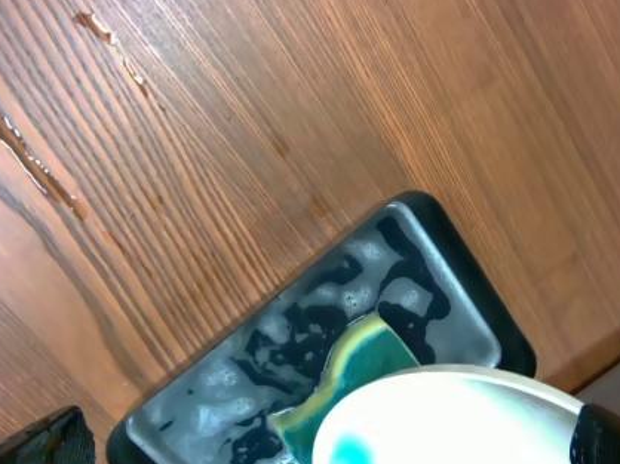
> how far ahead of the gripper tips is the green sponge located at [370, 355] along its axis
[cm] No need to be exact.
22
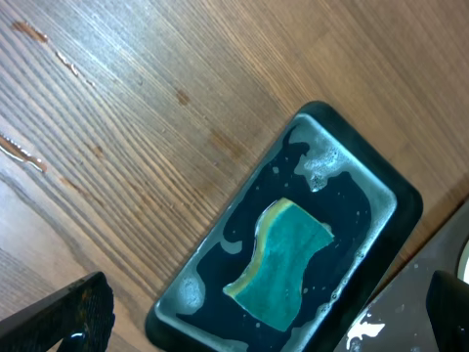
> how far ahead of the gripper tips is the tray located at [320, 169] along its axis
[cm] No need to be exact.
25
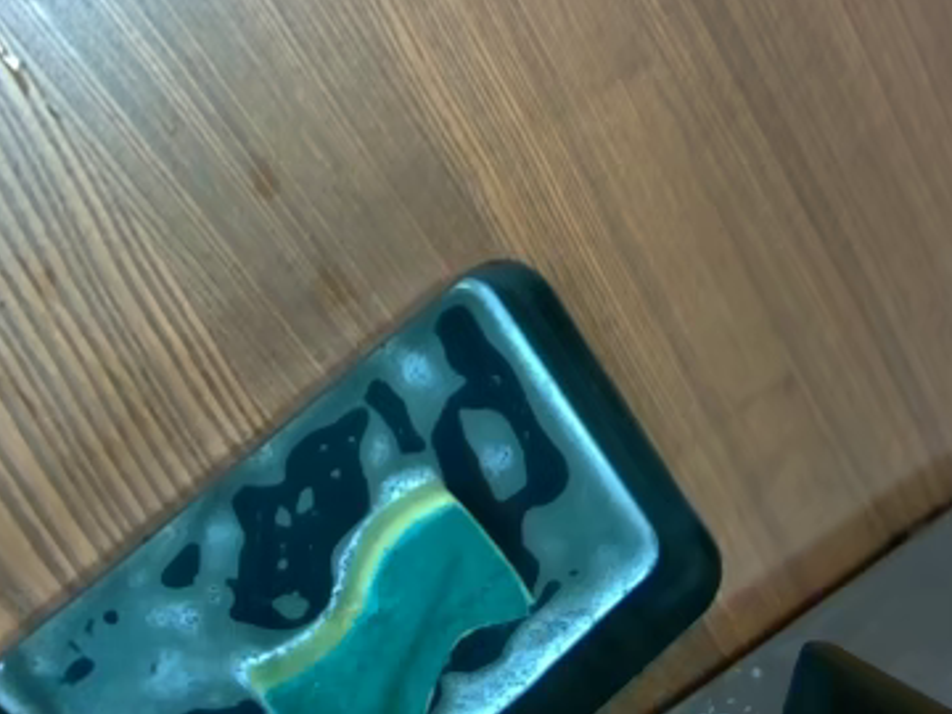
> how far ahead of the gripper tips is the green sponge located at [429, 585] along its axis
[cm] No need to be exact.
22
